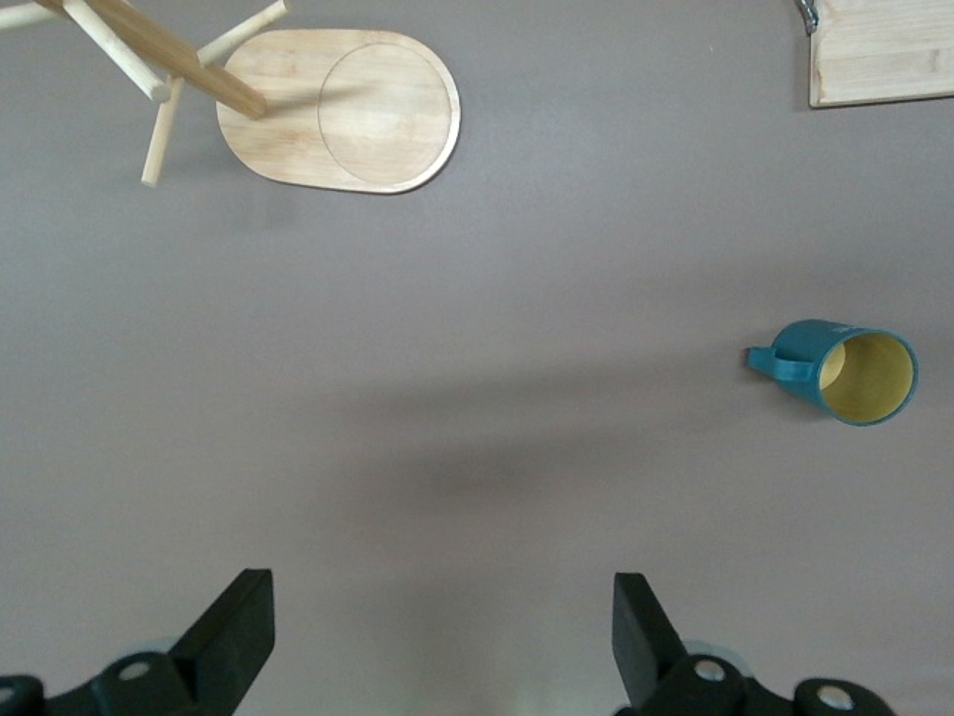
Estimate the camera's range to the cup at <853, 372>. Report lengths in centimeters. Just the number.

54.7

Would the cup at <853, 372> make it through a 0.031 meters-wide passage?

No.

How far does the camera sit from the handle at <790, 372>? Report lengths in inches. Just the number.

19.0

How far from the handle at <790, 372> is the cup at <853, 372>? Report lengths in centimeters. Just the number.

11.7

